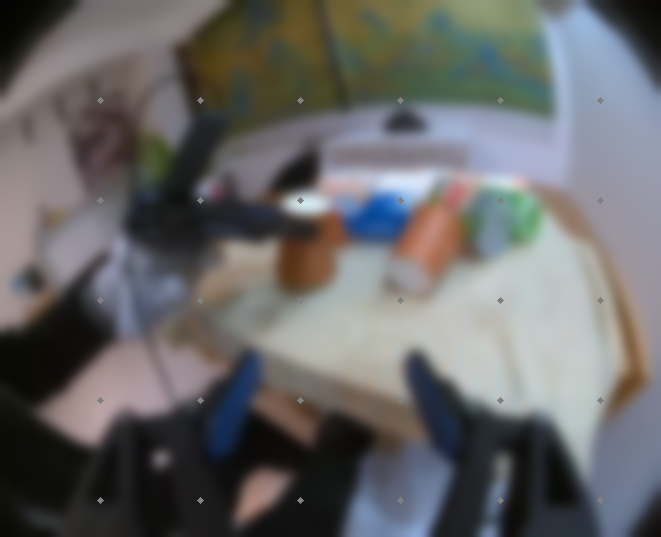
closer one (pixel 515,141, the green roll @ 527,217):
The green roll @ 527,217.
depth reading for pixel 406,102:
1332 mm.
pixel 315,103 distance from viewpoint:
1592 mm.
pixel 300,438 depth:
830 mm.
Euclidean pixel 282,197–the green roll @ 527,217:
1514 mm.
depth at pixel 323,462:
381 mm.
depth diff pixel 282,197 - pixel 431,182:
1237 mm.
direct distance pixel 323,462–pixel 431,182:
497 mm.
